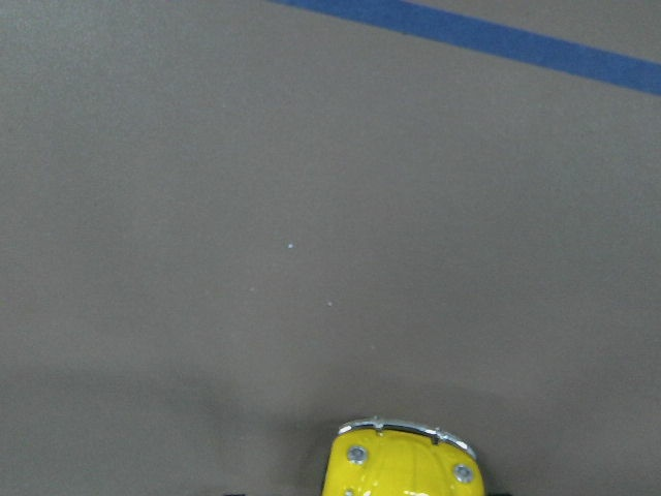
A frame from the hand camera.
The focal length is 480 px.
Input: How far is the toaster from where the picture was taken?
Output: no toaster visible
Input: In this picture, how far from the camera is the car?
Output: 0.141m
